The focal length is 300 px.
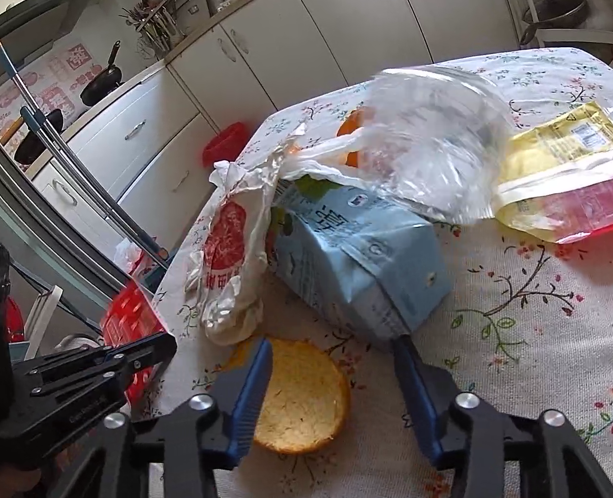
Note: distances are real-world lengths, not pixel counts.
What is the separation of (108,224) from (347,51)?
1.137m

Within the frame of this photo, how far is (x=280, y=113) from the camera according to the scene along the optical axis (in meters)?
0.436

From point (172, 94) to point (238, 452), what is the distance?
1.586 metres

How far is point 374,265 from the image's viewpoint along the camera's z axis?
10.2cm

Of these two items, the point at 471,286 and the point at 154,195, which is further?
the point at 154,195

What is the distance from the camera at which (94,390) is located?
106 mm

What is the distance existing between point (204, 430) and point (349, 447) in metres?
0.063

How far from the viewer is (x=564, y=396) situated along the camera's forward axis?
0.068m

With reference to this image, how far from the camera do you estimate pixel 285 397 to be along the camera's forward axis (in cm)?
11.3

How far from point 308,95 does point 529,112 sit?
3.976 feet

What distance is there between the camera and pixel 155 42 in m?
1.420

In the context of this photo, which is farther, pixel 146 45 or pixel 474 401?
pixel 146 45

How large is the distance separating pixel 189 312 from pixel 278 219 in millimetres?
125

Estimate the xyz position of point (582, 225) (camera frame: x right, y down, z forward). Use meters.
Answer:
(0.126, -0.014, 0.095)

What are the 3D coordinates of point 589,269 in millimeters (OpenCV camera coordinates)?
(124, 6, 90)

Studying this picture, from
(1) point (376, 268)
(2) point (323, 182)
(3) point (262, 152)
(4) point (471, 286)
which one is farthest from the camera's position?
(3) point (262, 152)

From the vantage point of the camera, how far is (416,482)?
79mm

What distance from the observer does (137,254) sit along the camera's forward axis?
0.885m

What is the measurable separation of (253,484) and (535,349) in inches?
5.27

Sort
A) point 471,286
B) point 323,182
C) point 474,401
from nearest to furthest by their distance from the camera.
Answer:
point 474,401 < point 471,286 < point 323,182

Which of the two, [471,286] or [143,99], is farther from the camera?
[143,99]

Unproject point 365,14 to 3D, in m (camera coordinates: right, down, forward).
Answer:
(0.193, -0.885, 0.867)

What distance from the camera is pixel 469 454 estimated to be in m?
0.049
